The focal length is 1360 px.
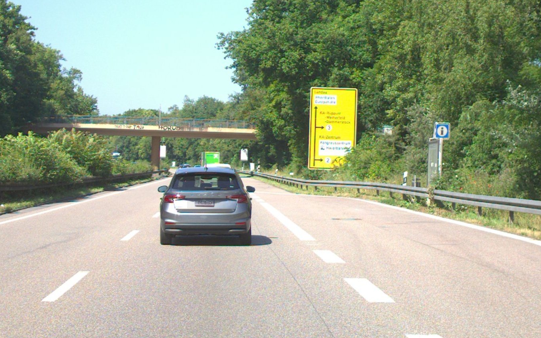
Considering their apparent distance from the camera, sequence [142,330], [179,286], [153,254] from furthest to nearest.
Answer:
1. [153,254]
2. [179,286]
3. [142,330]

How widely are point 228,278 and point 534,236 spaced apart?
12.4m

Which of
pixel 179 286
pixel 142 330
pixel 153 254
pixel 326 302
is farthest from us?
pixel 153 254

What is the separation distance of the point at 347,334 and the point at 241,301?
9.96 ft

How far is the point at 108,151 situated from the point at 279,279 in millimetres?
59286

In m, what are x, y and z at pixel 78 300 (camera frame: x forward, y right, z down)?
(14.99, -2.12, 1.45)

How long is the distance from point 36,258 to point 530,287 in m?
8.16

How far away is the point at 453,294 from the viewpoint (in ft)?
52.6

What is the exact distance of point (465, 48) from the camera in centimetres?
5612

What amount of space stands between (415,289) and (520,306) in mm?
2069

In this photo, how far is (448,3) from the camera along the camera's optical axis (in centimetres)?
5473

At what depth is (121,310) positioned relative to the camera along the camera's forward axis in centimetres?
1423

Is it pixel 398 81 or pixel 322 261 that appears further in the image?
pixel 398 81

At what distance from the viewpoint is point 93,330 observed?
1255 centimetres

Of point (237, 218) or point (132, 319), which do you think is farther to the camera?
point (237, 218)

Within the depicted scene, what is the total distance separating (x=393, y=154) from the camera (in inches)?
2788

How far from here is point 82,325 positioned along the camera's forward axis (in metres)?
12.8

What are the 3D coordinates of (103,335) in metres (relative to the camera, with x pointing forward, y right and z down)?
(12.09, -1.49, 1.48)

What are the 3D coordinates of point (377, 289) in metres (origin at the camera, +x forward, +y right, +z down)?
(16.82, 1.31, 1.47)

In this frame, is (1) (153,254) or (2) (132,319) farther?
(1) (153,254)

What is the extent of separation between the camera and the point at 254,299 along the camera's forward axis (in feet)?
50.7

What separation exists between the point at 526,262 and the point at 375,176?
50622 mm

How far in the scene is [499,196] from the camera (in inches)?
1540
